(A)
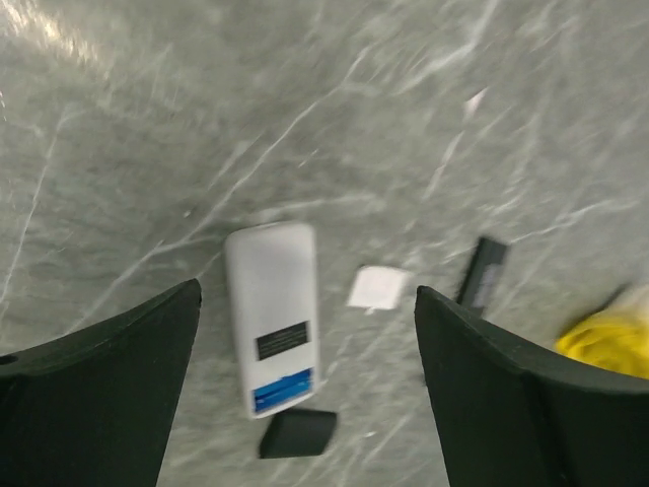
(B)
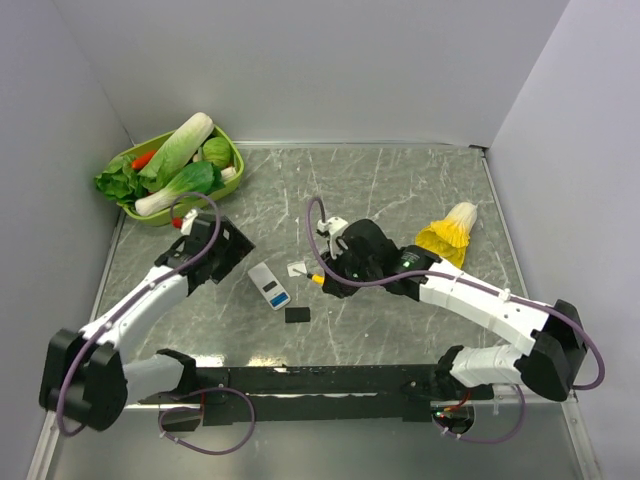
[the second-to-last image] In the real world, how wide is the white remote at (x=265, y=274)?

5.6 cm.

